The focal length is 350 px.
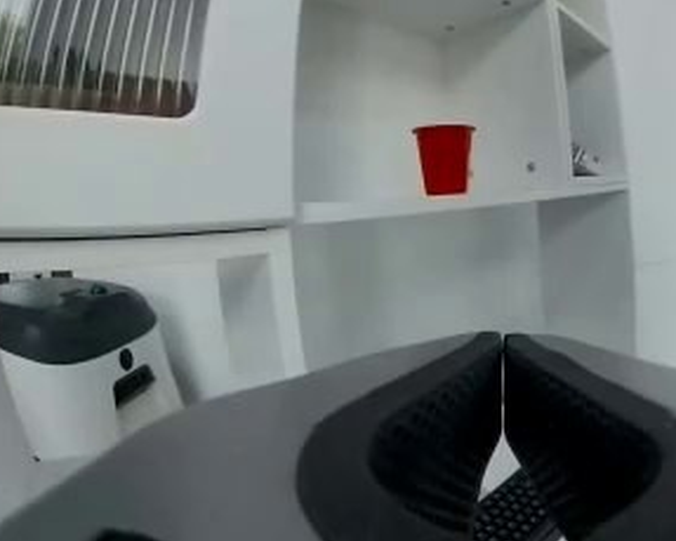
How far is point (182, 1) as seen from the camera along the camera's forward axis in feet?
0.623

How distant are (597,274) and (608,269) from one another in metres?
0.033

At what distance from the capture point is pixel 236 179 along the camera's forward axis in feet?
0.731

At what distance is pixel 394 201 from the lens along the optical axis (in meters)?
0.297

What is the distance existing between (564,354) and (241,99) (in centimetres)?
21.7

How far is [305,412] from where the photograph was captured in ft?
0.278

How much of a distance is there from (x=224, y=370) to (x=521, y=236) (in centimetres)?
105.2

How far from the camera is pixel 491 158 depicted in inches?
21.02

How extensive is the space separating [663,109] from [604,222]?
431 millimetres

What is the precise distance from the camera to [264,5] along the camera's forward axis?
20.4 centimetres

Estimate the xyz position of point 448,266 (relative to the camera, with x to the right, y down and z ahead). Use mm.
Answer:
(291, -2, 957)

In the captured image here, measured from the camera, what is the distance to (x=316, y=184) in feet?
1.704

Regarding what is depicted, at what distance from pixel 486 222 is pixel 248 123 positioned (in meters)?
0.808

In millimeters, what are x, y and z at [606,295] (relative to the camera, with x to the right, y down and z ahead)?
(580, 93, 665)

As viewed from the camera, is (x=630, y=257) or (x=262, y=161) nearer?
(x=262, y=161)

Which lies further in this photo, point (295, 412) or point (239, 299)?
point (239, 299)

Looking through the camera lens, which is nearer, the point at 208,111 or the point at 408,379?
the point at 408,379

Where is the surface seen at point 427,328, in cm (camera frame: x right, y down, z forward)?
(23.9, 16.8, 101.6)

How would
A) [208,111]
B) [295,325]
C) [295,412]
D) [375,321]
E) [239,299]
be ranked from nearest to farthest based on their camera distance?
[295,412] → [208,111] → [295,325] → [239,299] → [375,321]

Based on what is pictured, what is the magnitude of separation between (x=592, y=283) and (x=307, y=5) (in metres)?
0.808

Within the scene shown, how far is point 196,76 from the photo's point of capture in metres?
0.203

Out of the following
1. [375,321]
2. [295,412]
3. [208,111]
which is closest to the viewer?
[295,412]

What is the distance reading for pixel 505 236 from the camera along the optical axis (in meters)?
0.881
